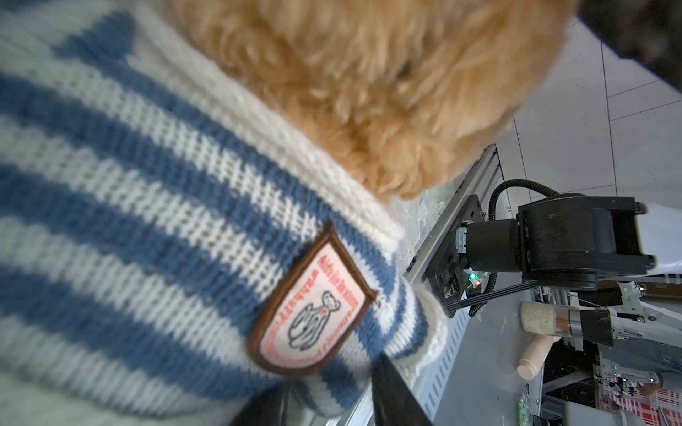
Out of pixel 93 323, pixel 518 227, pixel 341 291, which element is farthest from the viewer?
pixel 518 227

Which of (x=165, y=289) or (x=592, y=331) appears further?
(x=592, y=331)

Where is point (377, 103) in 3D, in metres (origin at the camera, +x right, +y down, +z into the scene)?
(0.012, -0.029, 0.061)

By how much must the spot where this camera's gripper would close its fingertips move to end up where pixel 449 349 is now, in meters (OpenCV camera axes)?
(0.149, 0.092, 0.199)

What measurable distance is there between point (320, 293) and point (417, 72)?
5.7 cm

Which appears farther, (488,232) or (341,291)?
(488,232)

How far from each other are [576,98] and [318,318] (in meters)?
0.617

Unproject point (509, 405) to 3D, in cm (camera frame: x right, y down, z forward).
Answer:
(33.2, 30.6, 43.5)

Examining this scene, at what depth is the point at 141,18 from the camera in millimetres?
52

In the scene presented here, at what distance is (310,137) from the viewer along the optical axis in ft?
0.197

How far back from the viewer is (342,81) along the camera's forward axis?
0.057 m

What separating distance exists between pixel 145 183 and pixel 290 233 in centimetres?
3.1

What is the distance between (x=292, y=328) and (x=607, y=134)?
64.6 cm

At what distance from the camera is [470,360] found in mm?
334

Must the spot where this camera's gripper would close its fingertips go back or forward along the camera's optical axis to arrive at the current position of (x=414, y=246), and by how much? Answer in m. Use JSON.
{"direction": "forward", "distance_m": 0.177}

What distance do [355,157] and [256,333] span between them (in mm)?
51

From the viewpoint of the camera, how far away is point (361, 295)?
0.071 m

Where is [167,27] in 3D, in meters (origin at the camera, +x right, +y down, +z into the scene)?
(-0.035, -0.040, 0.051)

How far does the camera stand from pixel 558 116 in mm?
449

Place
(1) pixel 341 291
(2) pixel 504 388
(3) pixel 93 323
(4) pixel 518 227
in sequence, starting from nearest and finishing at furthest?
(3) pixel 93 323
(1) pixel 341 291
(4) pixel 518 227
(2) pixel 504 388

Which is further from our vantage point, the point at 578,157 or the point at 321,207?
the point at 578,157

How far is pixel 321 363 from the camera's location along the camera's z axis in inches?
2.84

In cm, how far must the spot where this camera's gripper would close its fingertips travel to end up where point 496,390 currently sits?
45.8

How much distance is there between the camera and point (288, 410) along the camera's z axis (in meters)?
0.086

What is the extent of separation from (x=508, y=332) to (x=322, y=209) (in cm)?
56.8

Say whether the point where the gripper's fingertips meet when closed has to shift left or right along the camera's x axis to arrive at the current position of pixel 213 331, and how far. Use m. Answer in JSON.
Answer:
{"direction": "left", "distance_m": 0.027}

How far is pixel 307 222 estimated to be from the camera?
0.201 feet
